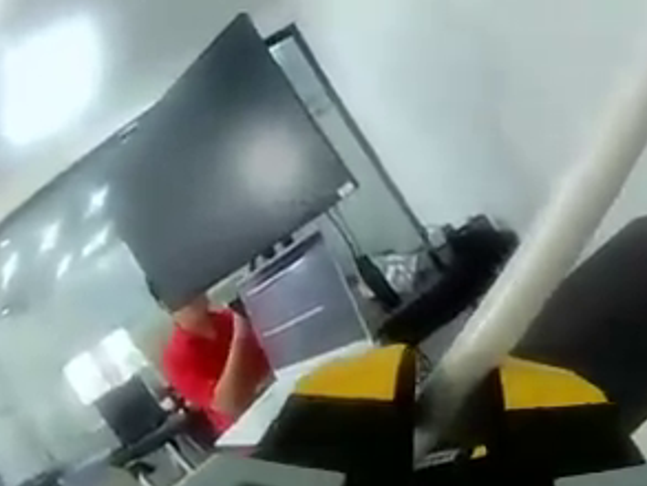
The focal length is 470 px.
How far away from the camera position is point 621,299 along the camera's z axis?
598mm

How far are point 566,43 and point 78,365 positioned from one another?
3787 millimetres

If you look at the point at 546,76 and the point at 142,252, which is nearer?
the point at 546,76

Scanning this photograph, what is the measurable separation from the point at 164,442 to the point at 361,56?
219.4 centimetres

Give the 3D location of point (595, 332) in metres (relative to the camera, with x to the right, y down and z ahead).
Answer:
(0.369, 0.144, 0.578)

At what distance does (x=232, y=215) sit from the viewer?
2.942ft

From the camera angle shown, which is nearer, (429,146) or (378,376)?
(378,376)

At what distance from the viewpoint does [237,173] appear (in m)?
0.854

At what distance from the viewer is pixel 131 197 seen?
1.030 meters

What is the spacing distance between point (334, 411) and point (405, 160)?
2.277 m

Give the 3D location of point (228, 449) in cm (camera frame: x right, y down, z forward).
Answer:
(-20.0, 39.7, 83.2)

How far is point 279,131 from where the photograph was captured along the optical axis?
2.554 feet

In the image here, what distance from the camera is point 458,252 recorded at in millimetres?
1554

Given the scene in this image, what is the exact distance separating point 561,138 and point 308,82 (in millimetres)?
2273

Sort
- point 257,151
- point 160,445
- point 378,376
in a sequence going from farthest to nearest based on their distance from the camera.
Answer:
point 160,445, point 257,151, point 378,376

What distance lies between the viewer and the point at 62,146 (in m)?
2.703

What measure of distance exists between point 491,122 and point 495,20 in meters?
0.366

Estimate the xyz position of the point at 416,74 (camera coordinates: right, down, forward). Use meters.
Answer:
(0.303, -0.568, 1.486)

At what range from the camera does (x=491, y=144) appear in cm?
127.6

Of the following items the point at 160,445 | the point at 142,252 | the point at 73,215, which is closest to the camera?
the point at 142,252

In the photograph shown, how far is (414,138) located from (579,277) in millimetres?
1283

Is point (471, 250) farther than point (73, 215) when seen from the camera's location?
No

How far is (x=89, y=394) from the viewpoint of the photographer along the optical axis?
326.7cm
